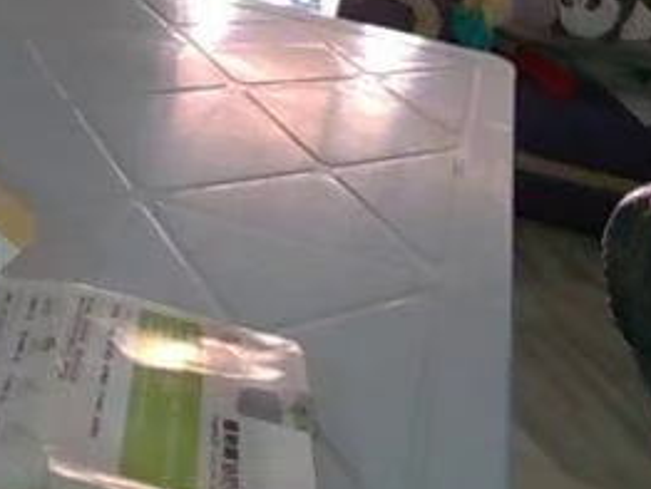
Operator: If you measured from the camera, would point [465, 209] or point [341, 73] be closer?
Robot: Of point [341, 73] and point [465, 209], the one nearer the lens is point [465, 209].
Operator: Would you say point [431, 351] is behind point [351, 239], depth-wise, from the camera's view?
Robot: No.
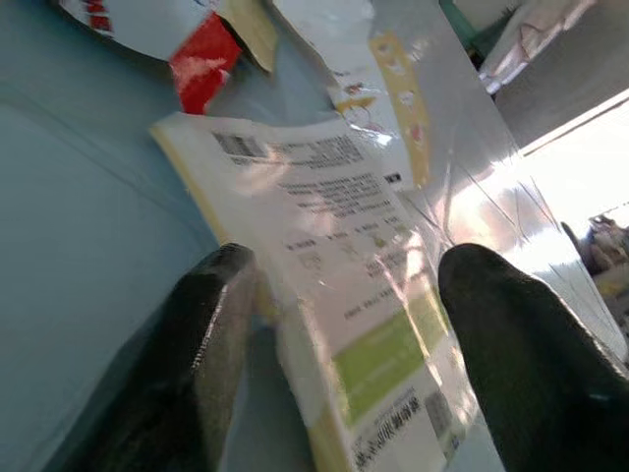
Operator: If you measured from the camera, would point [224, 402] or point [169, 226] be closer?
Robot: Of point [169, 226] and point [224, 402], the one nearer the lens is point [224, 402].
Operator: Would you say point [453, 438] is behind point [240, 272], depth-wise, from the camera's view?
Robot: Yes.
